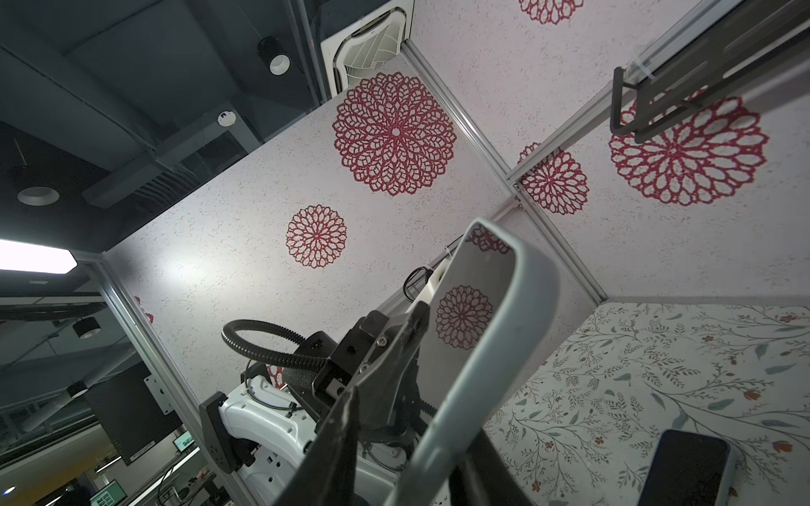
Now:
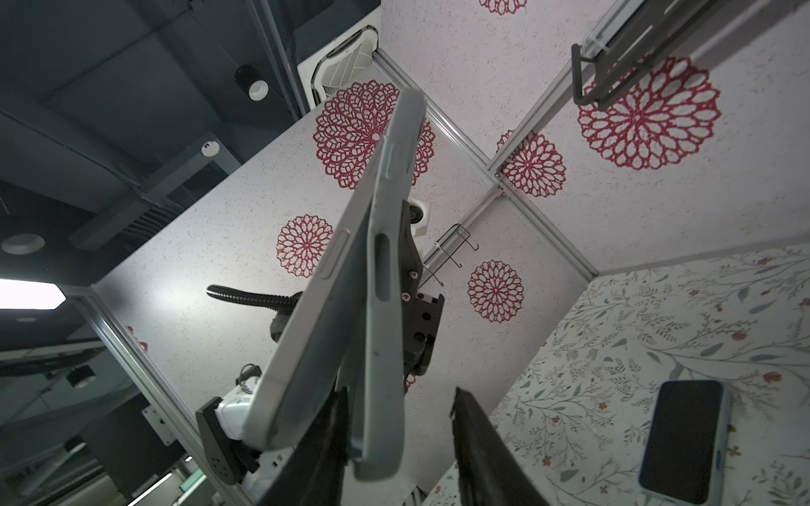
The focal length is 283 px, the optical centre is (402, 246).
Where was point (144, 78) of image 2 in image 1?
[166, 39]
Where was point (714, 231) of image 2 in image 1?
[736, 277]
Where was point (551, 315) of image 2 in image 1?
[554, 334]
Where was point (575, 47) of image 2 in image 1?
[618, 70]
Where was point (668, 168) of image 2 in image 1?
[698, 207]
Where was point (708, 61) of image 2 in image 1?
[761, 104]
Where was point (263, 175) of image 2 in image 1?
[279, 159]
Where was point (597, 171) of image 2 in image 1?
[621, 198]
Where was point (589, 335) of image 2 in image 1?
[592, 362]
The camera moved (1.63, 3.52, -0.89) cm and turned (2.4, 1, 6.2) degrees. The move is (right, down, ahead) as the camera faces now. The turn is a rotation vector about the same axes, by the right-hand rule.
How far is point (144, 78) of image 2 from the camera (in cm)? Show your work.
In image 1: (166, 39)
Lens distortion: small, but non-square pixels can throw off triangulation
Estimated depth ~ 230.1 cm
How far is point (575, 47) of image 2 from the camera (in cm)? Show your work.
In image 1: (618, 70)
Lens distortion: small, but non-square pixels can throw off triangulation
Estimated depth ~ 46.8 cm
